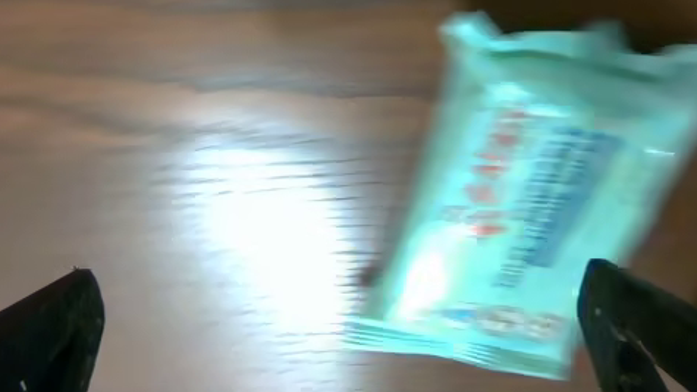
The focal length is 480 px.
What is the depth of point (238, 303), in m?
0.195
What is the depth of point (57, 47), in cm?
15.8
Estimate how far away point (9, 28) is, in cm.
15.7
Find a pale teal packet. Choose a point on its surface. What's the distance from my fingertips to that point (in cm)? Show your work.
Where the fingertips would meet: pixel (330, 307), depth ~ 9.5 cm
Pale teal packet: pixel (573, 119), depth ~ 13.7 cm
Forward = object depth - fingertip depth = 13.7 - 9.5 = 4.2 cm
Right of the fingertips ~ 7.0 cm
Down from the fingertips ~ -3.9 cm
Straight-line distance = sqrt(forward**2 + right**2 + down**2) = sqrt(4.2**2 + 7.0**2 + (-3.9)**2) = 9.0 cm
